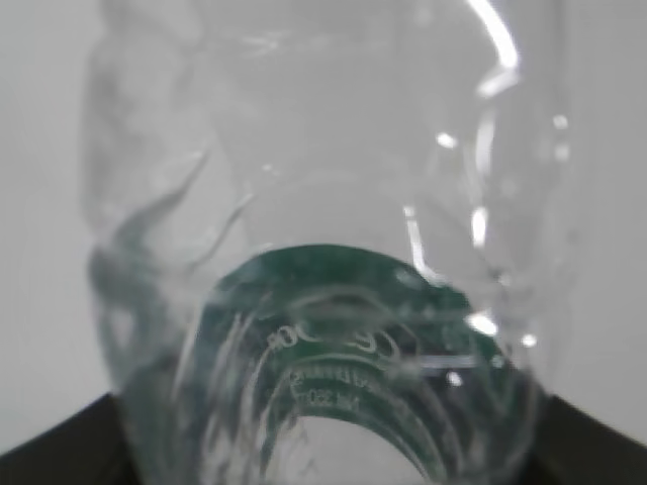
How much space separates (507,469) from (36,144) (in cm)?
37.8

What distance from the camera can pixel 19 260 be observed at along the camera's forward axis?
321mm

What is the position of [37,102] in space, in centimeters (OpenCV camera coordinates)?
(-20.3, -8.6, 35.3)

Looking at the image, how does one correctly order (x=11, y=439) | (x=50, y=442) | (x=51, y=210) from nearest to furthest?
(x=50, y=442) < (x=11, y=439) < (x=51, y=210)

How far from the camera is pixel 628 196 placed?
0.947ft

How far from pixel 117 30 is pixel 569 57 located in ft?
0.944

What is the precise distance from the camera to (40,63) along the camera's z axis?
0.350 m

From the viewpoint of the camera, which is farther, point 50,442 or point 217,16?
point 217,16

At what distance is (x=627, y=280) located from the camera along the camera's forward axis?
11.44 inches

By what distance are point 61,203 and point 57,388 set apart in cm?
12.9

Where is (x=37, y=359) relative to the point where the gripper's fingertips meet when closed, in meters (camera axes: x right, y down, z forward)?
(-0.182, 0.061, 0.198)

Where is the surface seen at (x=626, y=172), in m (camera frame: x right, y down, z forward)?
(0.173, -0.030, 0.288)

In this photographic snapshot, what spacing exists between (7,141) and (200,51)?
0.142m

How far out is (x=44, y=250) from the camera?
35.1 cm

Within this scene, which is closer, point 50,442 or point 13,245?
point 50,442

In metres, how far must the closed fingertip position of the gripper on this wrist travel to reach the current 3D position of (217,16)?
0.273

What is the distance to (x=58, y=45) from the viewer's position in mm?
345

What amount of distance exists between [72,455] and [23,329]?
0.293 m

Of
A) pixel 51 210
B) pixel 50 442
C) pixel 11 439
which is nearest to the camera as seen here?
pixel 50 442

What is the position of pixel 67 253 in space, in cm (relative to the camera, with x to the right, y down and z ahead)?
(-18.9, 2.1, 36.5)

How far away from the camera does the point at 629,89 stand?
28.4 cm

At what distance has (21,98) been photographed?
35.1 cm

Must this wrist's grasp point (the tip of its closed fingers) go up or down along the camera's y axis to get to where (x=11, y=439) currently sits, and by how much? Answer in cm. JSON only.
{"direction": "down", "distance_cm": 9.5}

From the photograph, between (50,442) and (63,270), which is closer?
(50,442)

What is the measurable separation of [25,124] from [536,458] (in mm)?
386

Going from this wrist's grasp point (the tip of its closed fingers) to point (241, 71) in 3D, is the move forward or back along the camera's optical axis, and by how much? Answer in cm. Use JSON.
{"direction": "forward", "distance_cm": 21.7}

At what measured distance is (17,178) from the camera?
33.5 centimetres
